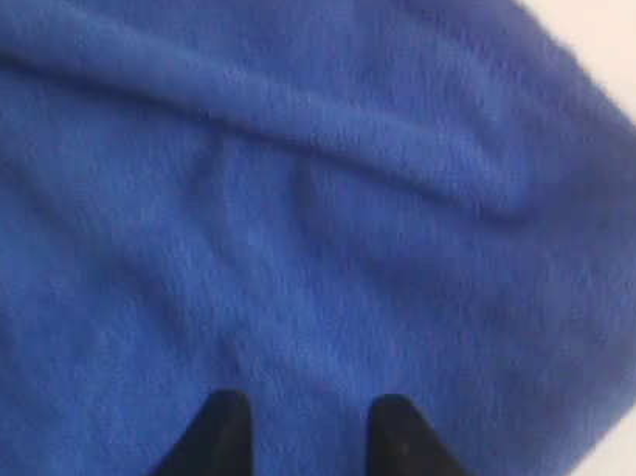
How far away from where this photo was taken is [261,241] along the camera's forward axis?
0.687ft

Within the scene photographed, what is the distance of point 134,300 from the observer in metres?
0.205

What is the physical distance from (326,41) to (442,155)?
4.6 centimetres

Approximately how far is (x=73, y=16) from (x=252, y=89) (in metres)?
0.050

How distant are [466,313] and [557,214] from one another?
39 millimetres

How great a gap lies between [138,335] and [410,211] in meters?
0.082

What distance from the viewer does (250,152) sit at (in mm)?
212

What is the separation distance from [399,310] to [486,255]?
1.14 inches

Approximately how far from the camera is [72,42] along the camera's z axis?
0.202m

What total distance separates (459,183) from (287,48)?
61 millimetres

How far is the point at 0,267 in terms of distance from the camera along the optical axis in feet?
0.665

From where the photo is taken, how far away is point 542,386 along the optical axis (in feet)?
0.684

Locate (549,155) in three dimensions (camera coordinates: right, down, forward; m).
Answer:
(0.066, -0.024, 0.221)

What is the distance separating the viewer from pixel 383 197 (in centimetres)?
21.3

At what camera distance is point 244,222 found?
0.687ft

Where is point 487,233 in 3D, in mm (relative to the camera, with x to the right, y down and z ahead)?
(48, -1, 216)

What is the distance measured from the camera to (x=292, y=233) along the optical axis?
211 mm

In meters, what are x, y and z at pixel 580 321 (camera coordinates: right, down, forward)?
(0.071, 0.023, 0.209)
